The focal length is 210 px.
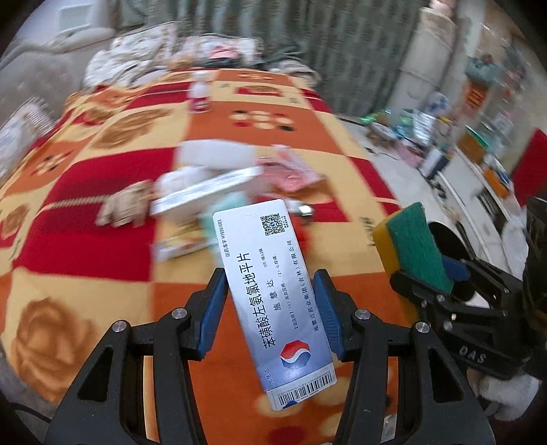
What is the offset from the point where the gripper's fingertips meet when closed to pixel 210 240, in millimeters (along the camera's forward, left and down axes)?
(79, 61, -18)

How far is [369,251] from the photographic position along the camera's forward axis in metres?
0.27

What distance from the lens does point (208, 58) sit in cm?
104.2

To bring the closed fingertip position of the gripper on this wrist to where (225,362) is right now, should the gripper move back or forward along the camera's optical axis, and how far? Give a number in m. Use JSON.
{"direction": "forward", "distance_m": 0.027}

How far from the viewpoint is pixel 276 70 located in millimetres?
1219

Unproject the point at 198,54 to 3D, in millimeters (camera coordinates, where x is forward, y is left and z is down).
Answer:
(1093, 522, -1229)

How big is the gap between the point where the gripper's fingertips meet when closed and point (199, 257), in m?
0.12

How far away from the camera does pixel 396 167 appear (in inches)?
58.83

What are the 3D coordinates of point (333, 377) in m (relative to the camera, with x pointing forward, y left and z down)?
(0.092, -0.036, 0.086)

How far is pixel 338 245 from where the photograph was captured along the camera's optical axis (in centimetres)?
26.3

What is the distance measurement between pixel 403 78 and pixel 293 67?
4.680ft

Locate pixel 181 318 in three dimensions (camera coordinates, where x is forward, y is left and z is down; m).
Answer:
(0.072, 0.035, 0.037)

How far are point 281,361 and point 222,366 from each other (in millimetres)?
100

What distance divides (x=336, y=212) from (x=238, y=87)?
58.7 centimetres

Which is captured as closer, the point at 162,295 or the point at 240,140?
the point at 162,295

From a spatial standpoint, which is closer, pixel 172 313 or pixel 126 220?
pixel 172 313

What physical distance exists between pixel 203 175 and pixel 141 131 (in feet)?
0.99

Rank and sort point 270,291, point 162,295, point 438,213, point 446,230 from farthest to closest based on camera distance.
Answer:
point 438,213
point 446,230
point 162,295
point 270,291

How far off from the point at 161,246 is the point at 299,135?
1.204 feet

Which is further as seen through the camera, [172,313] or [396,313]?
[396,313]

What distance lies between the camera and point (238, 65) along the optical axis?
1097 mm

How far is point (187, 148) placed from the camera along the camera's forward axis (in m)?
0.22

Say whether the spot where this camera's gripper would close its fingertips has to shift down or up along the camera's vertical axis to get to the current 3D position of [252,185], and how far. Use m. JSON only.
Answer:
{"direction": "up", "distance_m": 0.072}

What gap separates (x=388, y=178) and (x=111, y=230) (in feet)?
5.19

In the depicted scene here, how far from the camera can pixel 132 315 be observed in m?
0.16

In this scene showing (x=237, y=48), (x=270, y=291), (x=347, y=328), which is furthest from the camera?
(x=237, y=48)

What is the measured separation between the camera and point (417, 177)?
150.2 cm
